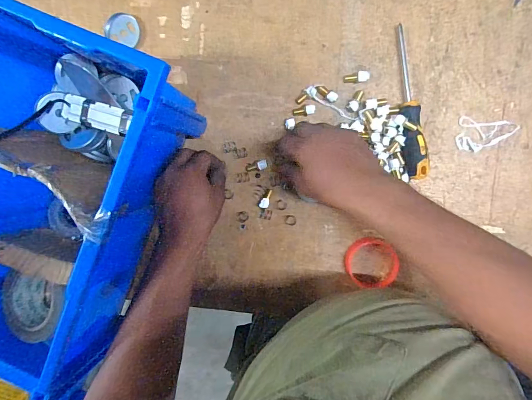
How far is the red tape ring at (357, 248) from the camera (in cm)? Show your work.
Edge pixels: (342, 261), (399, 261)
Actual size parallel to the image plane ≈ 7.7 cm
Size in pixels = 399 − 342 = 57 px
Focal length ≈ 340 px
Distance from the camera = focal length × actual size / size in pixels = 340 × 7.7 / 57 = 45.9 cm
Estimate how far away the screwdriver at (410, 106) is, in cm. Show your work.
Edge pixels: (398, 24), (418, 180)
Actual size parallel to the image plane ≈ 19.9 cm
Size in pixels = √((418 − 398)² + (180 − 24)²) = 157 px
Distance from the camera = focal length × actual size / size in pixels = 340 × 19.9 / 157 = 43.1 cm
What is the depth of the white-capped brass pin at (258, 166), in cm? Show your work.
Edge pixels: (246, 169), (267, 163)
Actual size parallel to the image plane ≈ 3.1 cm
Size in pixels = √((267 − 246)² + (169 − 163)²) = 22 px
Distance from the camera = focal length × actual size / size in pixels = 340 × 3.1 / 22 = 47.9 cm
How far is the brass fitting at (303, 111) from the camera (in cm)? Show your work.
Edge pixels: (292, 111), (315, 110)
Actual size parallel to the image plane ≈ 3.1 cm
Size in pixels = √((315 − 292)² + (111 − 110)²) = 23 px
Distance from the camera = focal length × actual size / size in pixels = 340 × 3.1 / 23 = 45.8 cm
